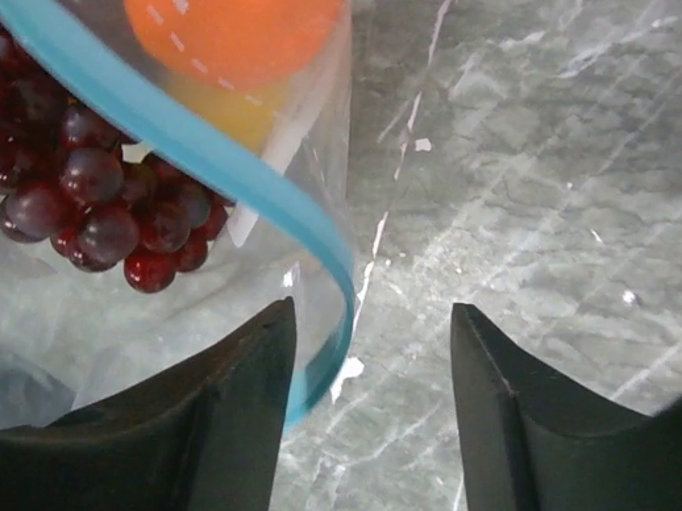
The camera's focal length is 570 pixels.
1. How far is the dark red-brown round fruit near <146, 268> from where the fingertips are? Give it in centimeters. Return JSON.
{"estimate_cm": 12.8}
